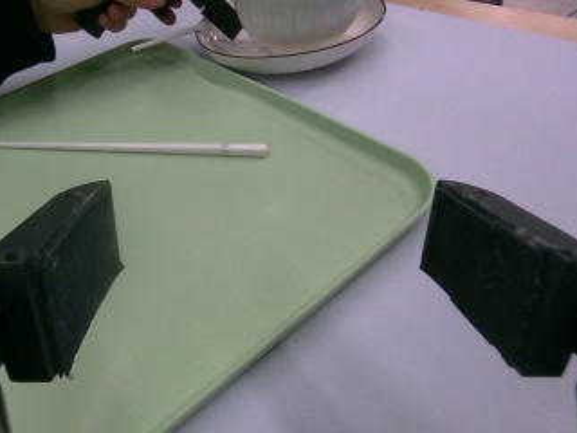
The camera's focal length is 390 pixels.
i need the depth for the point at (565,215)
21.9 centimetres.
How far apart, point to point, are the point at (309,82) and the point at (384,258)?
20.1 centimetres.
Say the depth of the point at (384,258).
20.9 centimetres.
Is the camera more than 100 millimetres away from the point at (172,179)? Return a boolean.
True
